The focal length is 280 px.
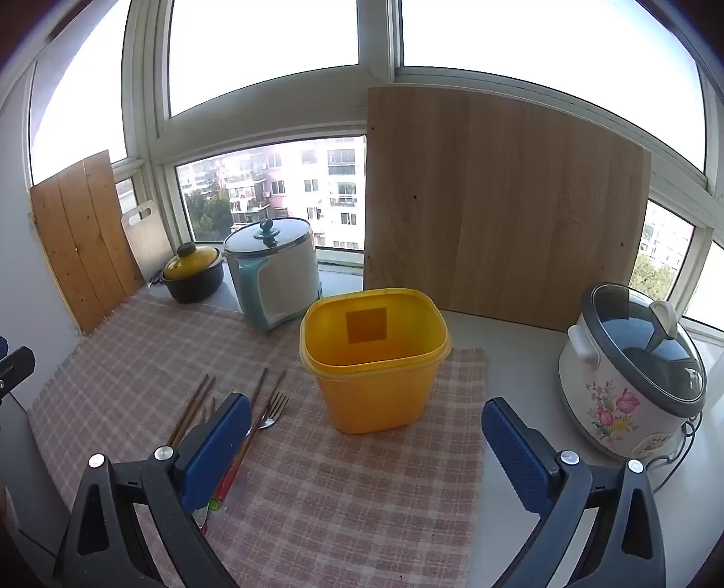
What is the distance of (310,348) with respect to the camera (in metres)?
0.282

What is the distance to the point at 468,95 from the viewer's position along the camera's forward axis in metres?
0.327

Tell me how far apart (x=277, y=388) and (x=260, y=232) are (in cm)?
28.3

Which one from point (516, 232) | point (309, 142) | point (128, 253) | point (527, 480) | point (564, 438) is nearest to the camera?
point (527, 480)

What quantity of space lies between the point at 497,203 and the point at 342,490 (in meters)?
0.479

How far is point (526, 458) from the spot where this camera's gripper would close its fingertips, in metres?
0.079

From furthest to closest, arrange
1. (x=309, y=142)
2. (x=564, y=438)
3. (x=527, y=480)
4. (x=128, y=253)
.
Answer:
1. (x=128, y=253)
2. (x=309, y=142)
3. (x=564, y=438)
4. (x=527, y=480)

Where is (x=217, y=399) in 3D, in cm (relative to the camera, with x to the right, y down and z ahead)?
(-22.2, 12.8, 36.6)

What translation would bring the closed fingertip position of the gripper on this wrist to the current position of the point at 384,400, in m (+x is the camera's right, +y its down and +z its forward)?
(0.019, 0.052, 0.147)

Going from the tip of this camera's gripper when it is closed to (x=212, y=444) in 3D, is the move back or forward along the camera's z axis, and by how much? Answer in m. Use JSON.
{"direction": "back", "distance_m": 0.055}

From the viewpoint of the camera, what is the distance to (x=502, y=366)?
1.339ft

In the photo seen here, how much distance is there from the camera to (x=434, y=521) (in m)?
0.232

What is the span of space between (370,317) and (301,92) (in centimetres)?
47.0

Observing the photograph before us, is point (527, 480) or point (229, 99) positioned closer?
point (527, 480)

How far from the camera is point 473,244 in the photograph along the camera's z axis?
452 mm

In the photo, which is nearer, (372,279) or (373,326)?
(373,326)

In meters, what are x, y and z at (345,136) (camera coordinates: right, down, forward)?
(-0.040, -0.378, 0.505)

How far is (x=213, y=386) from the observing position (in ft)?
1.263

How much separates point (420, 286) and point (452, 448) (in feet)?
1.015

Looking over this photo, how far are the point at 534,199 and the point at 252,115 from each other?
0.592 metres

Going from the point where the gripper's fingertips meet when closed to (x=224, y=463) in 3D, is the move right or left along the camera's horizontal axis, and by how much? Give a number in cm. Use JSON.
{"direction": "left", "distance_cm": 5.1}

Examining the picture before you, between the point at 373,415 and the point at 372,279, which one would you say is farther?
the point at 372,279

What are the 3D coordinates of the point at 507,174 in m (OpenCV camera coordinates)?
(0.235, -0.232, 0.375)

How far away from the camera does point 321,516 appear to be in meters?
0.243

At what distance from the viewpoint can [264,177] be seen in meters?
0.623

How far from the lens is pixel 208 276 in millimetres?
558

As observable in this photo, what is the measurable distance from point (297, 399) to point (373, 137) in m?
0.442
